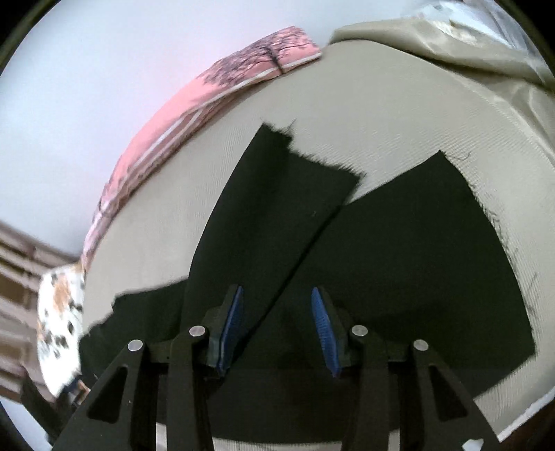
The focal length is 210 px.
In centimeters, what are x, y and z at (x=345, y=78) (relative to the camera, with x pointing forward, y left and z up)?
(23.4, -9.9, 22.3)

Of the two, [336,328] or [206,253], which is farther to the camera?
[206,253]

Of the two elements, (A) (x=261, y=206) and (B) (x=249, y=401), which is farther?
(A) (x=261, y=206)

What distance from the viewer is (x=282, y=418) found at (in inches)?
4.48

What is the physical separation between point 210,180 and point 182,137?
0.177 meters

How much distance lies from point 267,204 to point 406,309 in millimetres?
148

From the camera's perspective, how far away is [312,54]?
0.277 metres

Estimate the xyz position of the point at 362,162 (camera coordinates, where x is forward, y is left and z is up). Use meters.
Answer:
(0.177, -0.079, 0.066)

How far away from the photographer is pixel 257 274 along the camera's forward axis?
18.0 centimetres

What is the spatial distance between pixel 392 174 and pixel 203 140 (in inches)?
13.08

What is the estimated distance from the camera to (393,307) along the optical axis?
12.1 cm

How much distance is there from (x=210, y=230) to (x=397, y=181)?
0.175 metres

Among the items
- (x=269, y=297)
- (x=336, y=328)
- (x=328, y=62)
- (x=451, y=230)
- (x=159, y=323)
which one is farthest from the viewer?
(x=328, y=62)

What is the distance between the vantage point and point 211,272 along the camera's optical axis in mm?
187

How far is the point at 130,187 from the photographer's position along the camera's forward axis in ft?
1.424

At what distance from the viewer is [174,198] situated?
329 mm

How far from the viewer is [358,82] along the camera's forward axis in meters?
0.219
